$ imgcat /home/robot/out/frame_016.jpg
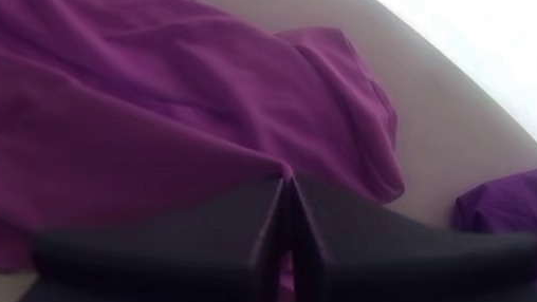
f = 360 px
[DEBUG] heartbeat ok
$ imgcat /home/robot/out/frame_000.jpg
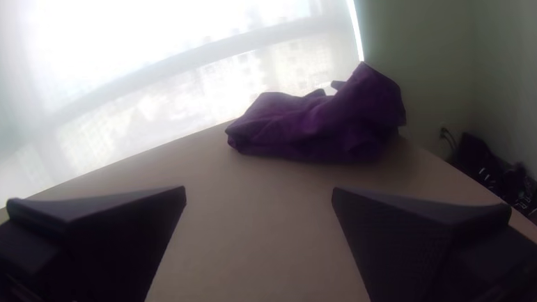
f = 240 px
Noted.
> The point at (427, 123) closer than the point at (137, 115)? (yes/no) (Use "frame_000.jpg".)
no
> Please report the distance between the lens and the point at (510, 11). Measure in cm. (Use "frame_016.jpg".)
Depth: 41.1 centimetres.
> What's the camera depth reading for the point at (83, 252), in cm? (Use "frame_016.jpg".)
The camera is 4.0 centimetres from the point at (83, 252).
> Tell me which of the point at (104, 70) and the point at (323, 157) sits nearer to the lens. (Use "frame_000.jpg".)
That's the point at (323, 157).
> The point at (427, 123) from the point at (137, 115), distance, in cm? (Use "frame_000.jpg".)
I get 126.9 centimetres.
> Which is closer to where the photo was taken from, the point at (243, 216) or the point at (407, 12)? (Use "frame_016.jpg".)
The point at (243, 216).
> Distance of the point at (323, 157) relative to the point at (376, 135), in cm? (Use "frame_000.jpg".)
Estimated: 7.8 centimetres.
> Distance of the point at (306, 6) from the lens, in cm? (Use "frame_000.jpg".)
Around 65.4 centimetres.
